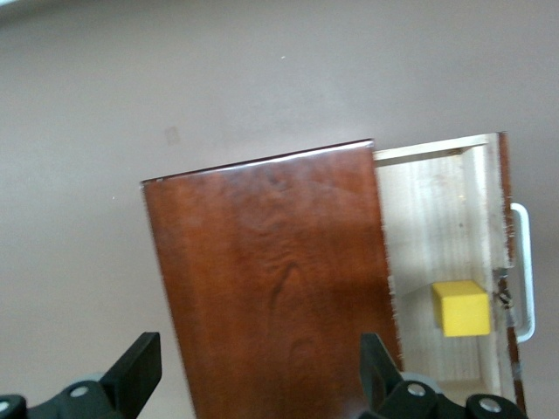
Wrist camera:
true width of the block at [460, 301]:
2.4 inches
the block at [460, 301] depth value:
14.9 inches
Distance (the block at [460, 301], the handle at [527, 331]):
3.8 inches
